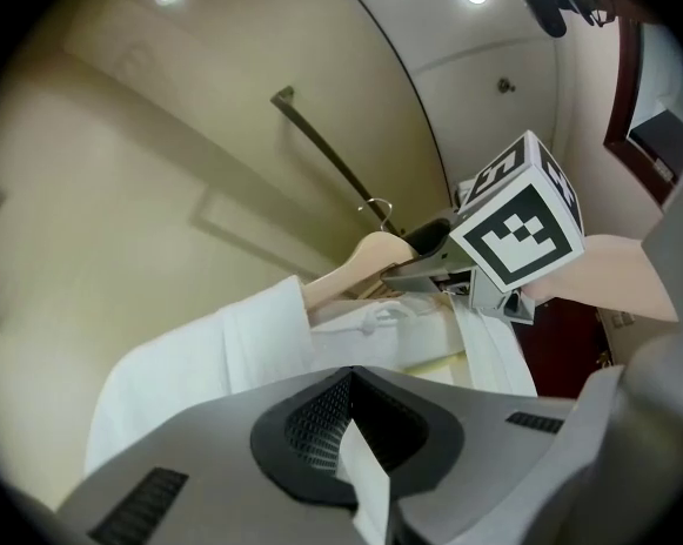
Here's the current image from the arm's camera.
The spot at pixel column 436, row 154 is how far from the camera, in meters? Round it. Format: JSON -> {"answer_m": 0.53}
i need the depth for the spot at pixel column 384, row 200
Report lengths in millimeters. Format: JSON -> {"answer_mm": 714}
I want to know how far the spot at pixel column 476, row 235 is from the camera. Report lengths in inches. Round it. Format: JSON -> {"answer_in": 4}
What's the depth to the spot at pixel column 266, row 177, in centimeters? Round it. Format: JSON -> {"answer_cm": 57}
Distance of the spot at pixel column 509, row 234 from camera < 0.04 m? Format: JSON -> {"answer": false}
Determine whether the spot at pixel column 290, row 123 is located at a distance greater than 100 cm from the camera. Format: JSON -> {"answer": false}
